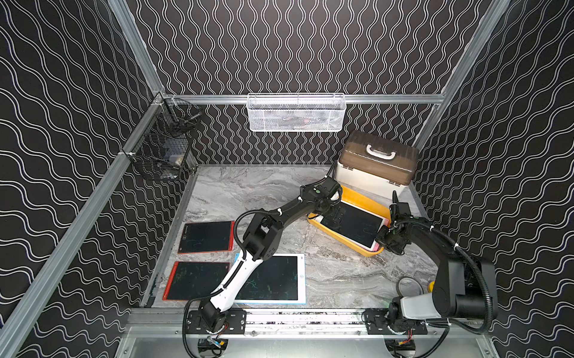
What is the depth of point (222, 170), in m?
1.20
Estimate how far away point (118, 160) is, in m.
0.69
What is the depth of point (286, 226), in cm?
65.2
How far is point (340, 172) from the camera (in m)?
1.08
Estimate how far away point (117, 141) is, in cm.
71.4
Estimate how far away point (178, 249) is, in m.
0.92
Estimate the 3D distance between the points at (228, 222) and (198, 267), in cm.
21.9
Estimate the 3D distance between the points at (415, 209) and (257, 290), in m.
0.81
